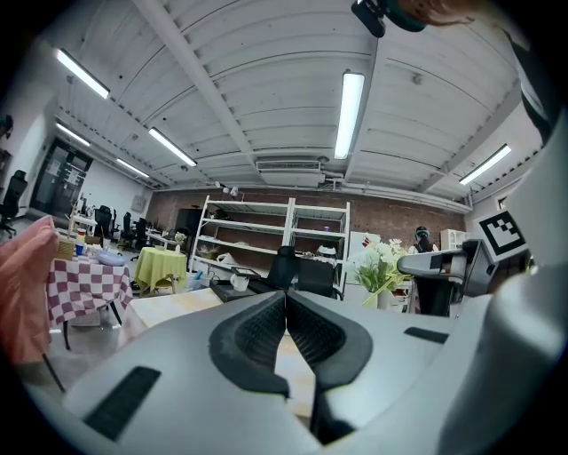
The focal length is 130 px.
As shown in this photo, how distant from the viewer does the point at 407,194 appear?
2142 millimetres

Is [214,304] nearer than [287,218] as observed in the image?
Yes

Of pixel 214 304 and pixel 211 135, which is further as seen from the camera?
pixel 211 135

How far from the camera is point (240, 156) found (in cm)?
267.4

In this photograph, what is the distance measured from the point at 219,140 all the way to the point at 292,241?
8.189 ft

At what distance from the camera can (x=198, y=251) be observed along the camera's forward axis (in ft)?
8.208

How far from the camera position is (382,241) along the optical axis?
246.8cm

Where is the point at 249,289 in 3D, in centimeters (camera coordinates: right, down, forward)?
(-18.2, 32.9, 65.7)

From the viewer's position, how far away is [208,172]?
344.4 cm

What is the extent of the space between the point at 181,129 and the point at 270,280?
3161 millimetres

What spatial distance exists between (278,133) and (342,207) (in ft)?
6.482

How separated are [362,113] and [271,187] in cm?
234.7

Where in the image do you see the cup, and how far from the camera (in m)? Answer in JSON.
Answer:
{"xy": [239, 283], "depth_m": 0.583}

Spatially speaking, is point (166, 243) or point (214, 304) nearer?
point (214, 304)

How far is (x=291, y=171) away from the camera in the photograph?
2.545 m

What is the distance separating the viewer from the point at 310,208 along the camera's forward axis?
2286 millimetres

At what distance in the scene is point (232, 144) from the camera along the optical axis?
2312mm

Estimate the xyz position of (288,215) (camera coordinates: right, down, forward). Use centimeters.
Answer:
(7.8, -19.7, 227.7)
